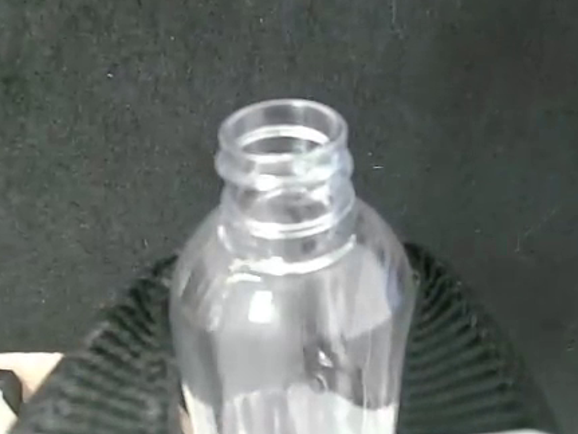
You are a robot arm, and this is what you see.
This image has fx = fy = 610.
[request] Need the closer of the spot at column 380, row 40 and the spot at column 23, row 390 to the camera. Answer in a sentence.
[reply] Between the spot at column 380, row 40 and the spot at column 23, row 390, the one that comes first in depth is the spot at column 380, row 40.
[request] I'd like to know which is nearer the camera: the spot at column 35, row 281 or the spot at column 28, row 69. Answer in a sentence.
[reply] When the spot at column 35, row 281 and the spot at column 28, row 69 are compared by distance to the camera, the closer is the spot at column 28, row 69.
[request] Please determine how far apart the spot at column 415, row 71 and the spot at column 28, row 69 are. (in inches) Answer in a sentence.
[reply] Measured in 3D, the distance from the spot at column 415, row 71 to the spot at column 28, row 69 is 4.9 in.
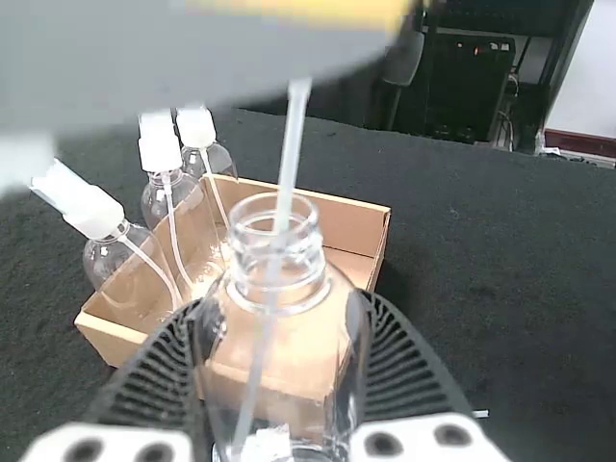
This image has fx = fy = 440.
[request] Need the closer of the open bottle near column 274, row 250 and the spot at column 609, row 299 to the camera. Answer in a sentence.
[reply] Between the open bottle near column 274, row 250 and the spot at column 609, row 299, the one that comes first in depth is the open bottle near column 274, row 250.
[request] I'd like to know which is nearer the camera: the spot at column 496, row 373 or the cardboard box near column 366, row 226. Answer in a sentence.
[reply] When the spot at column 496, row 373 and the cardboard box near column 366, row 226 are compared by distance to the camera, the closer is the spot at column 496, row 373.
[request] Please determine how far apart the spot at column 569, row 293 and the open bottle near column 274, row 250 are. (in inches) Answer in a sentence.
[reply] Measured in 3D, the distance from the spot at column 569, row 293 to the open bottle near column 274, row 250 is 10.8 in.
